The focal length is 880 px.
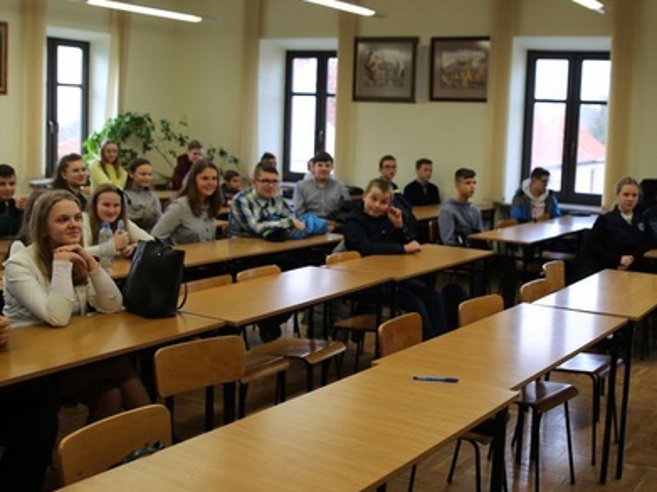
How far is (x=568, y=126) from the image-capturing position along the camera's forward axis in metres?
10.0

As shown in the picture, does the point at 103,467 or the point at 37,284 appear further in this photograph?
the point at 37,284

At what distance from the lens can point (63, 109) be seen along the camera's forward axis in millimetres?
11375

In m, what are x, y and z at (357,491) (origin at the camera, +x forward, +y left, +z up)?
(2.20, -0.07, -0.61)

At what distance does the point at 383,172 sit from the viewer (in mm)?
10027

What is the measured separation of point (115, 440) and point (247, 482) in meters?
0.49

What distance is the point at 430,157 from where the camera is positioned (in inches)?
411

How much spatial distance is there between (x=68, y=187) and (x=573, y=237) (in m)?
4.90

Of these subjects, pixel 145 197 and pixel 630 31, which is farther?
pixel 630 31

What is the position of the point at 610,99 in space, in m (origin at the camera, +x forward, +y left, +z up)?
(9.09, -2.98, 1.54)

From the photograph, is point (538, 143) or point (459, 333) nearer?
point (459, 333)

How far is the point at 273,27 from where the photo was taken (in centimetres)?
1146

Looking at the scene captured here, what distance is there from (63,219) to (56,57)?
810 centimetres

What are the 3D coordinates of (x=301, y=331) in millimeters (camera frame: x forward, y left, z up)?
(7150, 208, -686)

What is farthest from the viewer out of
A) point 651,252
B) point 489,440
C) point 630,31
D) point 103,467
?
point 630,31

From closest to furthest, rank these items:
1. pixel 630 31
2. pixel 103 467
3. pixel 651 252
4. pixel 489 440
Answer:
pixel 103 467 → pixel 489 440 → pixel 651 252 → pixel 630 31

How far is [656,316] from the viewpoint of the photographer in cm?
752

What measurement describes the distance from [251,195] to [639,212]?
11.1 ft

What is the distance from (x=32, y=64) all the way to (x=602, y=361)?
794 cm

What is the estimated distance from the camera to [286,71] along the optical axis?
1206 cm

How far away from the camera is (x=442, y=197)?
10368mm

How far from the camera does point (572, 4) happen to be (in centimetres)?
938

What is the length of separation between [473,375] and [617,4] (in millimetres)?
6887
